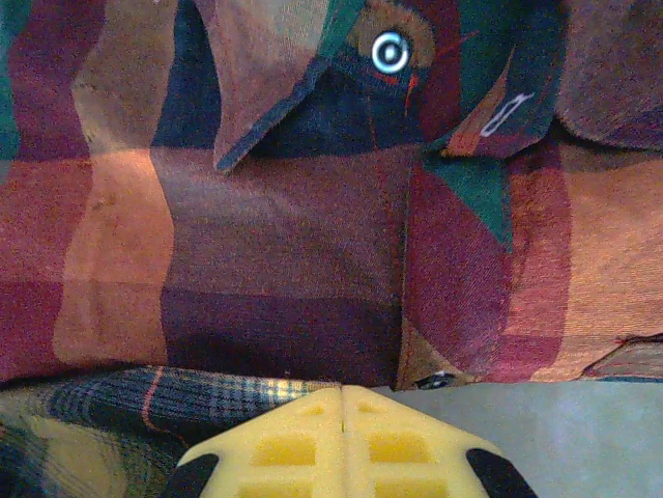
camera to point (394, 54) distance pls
About 12.3 centimeters
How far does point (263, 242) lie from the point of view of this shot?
About 12.6 centimeters
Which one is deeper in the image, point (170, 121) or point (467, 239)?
Point (170, 121)
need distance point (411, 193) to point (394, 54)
About 4.4 centimeters
